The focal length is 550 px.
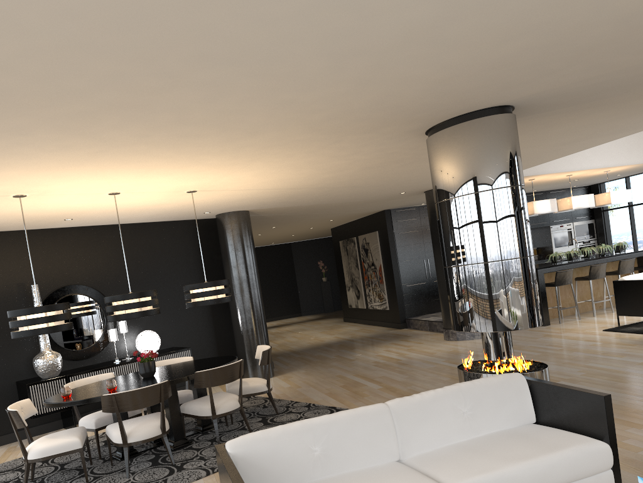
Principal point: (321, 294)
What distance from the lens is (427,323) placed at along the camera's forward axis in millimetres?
11741

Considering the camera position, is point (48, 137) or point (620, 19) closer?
point (620, 19)

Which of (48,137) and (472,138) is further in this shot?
(472,138)

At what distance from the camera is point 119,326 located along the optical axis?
7887 millimetres

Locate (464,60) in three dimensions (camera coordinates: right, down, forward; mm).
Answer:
(854, -1390, 3299)

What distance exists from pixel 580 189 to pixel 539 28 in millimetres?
12548

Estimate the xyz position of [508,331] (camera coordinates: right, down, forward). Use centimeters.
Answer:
(166, 33, 491)

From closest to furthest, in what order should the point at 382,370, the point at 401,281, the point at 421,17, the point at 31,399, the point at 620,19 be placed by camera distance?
the point at 421,17 < the point at 620,19 < the point at 31,399 < the point at 382,370 < the point at 401,281

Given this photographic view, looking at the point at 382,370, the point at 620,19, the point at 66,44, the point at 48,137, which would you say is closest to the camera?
the point at 66,44

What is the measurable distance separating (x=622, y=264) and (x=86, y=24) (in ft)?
35.0

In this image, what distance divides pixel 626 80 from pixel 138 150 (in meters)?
3.81

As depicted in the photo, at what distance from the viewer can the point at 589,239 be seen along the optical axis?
46.9 feet

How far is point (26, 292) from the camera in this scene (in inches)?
291

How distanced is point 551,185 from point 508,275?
365 inches

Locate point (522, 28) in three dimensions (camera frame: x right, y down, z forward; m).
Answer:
(1.06, -1.40, 2.93)

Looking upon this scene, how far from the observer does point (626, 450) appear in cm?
405

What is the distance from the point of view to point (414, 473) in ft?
9.57

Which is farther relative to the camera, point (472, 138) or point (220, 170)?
point (220, 170)

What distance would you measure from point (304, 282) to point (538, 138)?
47.6ft

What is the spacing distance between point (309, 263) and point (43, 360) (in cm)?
1386

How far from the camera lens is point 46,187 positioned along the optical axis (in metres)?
5.03

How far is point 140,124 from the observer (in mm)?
3606

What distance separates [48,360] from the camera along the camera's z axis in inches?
277
